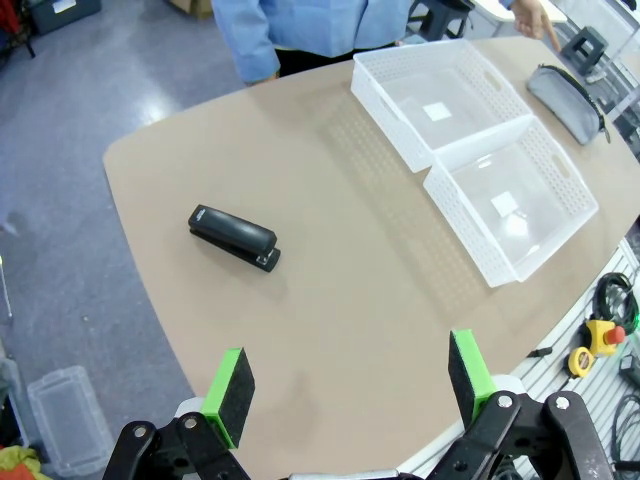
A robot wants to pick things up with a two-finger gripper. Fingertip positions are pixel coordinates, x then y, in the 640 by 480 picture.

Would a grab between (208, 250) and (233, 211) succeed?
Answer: Yes

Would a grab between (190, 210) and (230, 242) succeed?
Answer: No

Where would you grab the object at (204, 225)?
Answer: [[216, 253], [244, 216]]

